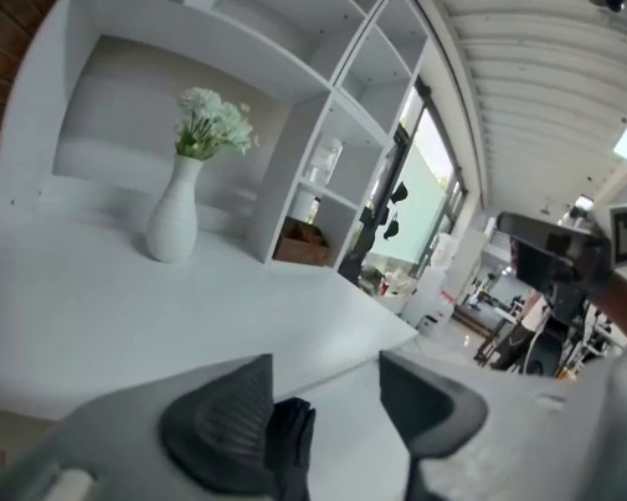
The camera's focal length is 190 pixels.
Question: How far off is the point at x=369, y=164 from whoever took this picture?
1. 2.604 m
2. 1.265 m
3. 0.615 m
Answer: 3.

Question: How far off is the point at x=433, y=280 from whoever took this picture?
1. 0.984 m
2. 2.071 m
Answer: 2.

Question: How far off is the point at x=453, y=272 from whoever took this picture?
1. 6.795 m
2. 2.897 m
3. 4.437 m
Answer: 2.

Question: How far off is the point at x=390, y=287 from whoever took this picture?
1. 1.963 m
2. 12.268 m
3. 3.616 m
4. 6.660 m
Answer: 1.

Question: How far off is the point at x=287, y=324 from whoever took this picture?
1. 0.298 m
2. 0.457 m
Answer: 1.

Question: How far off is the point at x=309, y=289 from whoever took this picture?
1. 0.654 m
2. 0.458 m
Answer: 2.

